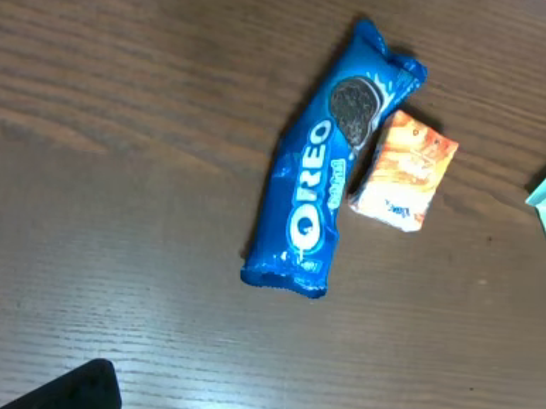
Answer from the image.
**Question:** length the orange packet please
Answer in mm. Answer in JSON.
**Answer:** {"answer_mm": 71}

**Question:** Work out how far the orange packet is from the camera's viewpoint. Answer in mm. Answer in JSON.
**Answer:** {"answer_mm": 315}

